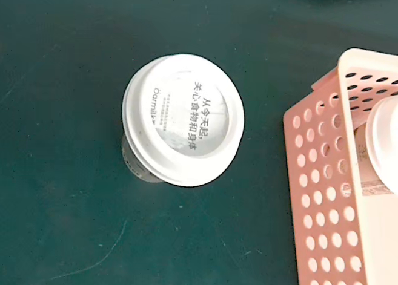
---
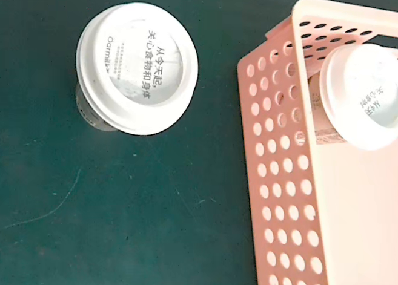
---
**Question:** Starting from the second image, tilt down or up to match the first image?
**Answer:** up

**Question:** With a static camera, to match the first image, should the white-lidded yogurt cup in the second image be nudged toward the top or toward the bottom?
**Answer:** toward the bottom

